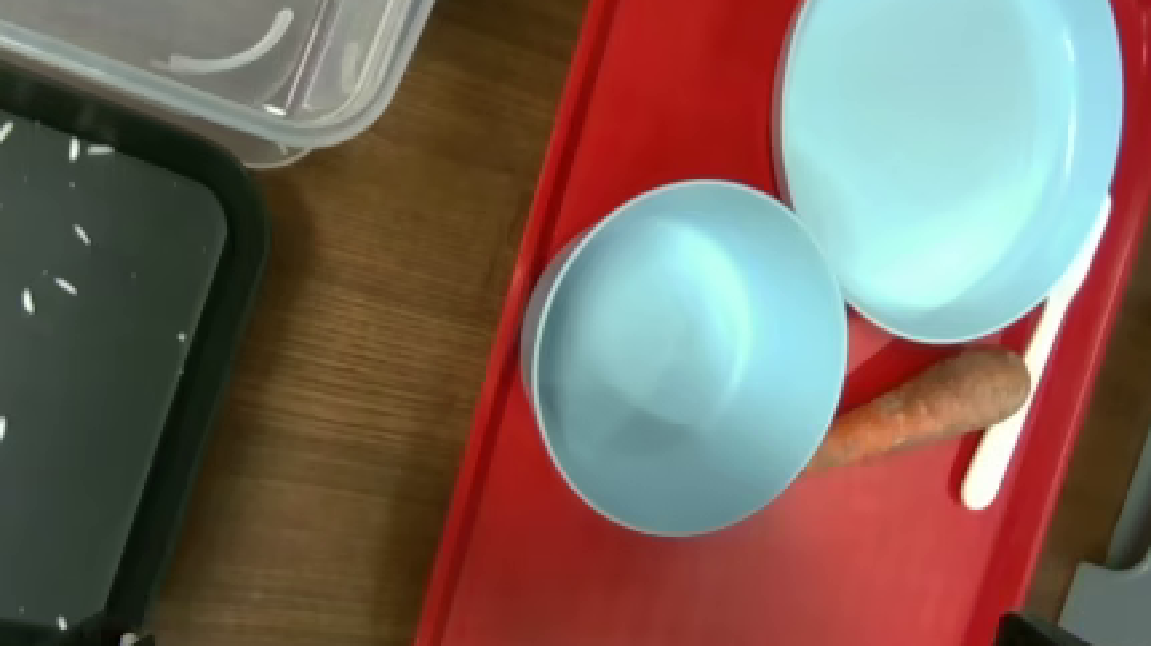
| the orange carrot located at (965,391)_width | 2.6 centimeters |
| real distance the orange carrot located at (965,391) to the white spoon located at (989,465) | 6.5 centimeters |
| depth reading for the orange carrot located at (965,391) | 36.1 centimeters |
